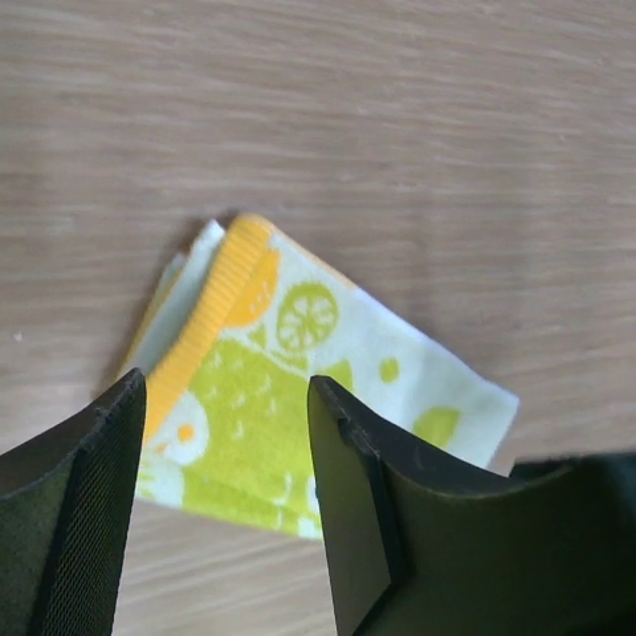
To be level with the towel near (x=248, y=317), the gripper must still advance 78 millimetres.
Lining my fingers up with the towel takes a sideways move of 7 millimetres to the right.
